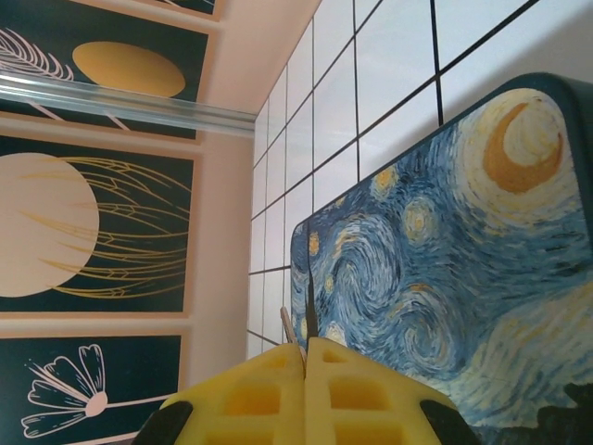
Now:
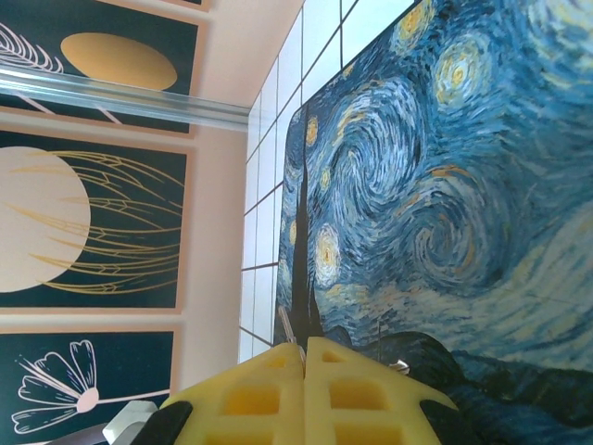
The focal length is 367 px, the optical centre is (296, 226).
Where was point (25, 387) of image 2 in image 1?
[34, 392]
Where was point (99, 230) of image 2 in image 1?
[108, 235]
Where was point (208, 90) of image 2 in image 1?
[215, 96]
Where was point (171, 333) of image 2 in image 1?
[179, 337]
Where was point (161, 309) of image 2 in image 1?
[169, 313]
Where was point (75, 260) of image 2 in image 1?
[84, 265]
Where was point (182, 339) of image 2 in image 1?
[189, 344]
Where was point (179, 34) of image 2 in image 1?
[189, 43]
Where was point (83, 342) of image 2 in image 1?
[92, 346]
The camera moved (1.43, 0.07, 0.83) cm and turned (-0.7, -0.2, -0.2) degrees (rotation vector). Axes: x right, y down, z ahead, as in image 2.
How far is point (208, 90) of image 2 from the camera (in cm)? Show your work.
Same point in image 1: (215, 96)
Lens distortion: small
Without the rotation = (215, 96) rotated by (0.7, 0.2, 0.2) degrees = (216, 91)
Shift in x = 216 - 208 = 8 px, too small to triangulate
Depth by eye ~ 69.9 cm
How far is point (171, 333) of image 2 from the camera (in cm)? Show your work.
Same point in image 1: (179, 337)
Lens distortion: small
Without the rotation = (179, 337) rotated by (0.7, 0.2, 0.2) degrees = (180, 332)
Shift in x = 180 - 171 = 9 px, too small to triangulate
Depth by eye ~ 68.2 cm
